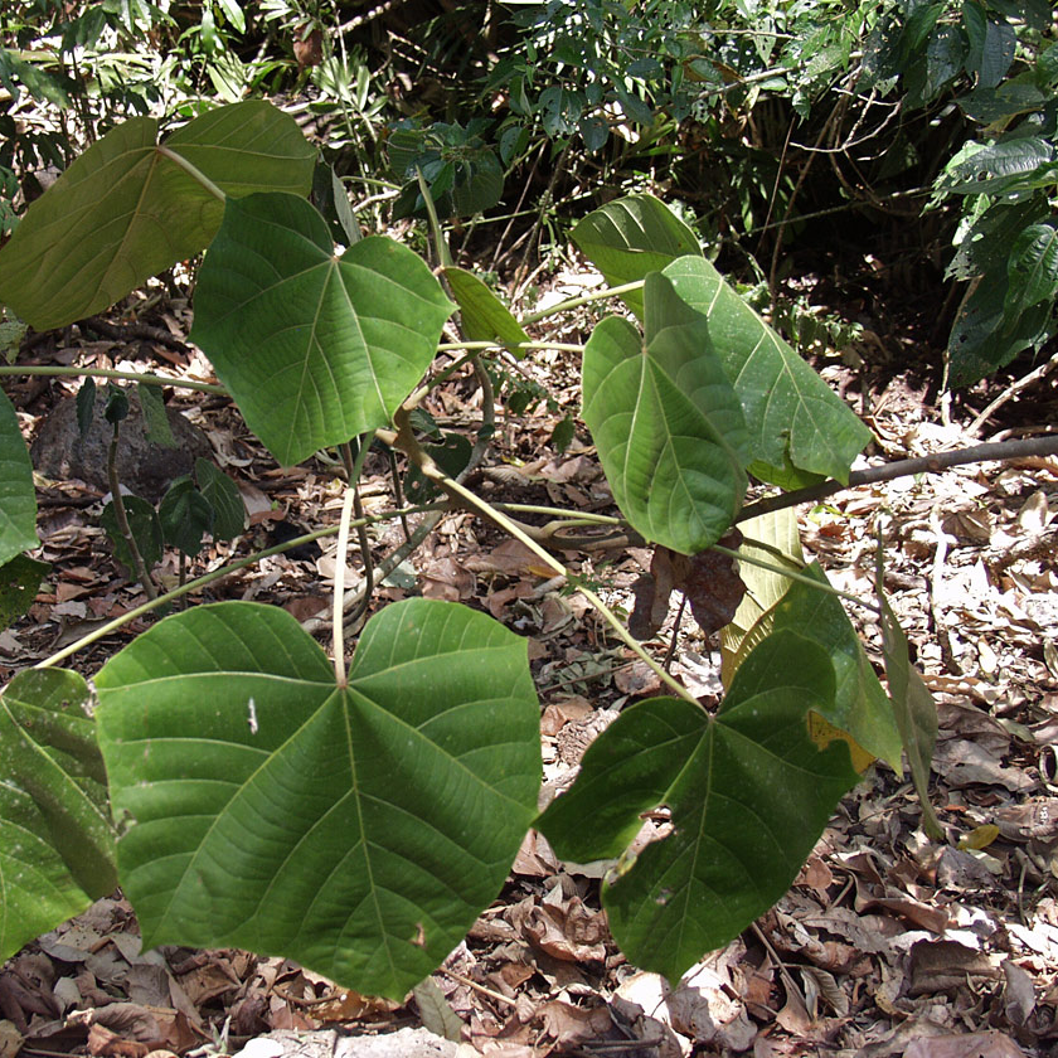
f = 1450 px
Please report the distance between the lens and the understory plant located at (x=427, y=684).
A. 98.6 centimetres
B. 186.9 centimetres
A.
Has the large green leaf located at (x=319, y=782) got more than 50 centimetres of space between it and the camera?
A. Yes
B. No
A.
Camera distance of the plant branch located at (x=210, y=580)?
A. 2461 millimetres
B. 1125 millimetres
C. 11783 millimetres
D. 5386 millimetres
B.
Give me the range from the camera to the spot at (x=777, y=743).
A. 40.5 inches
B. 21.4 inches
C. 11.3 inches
A.
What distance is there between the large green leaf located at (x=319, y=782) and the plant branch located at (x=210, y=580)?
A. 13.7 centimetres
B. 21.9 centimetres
B.
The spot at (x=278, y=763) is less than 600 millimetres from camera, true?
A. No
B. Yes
A.
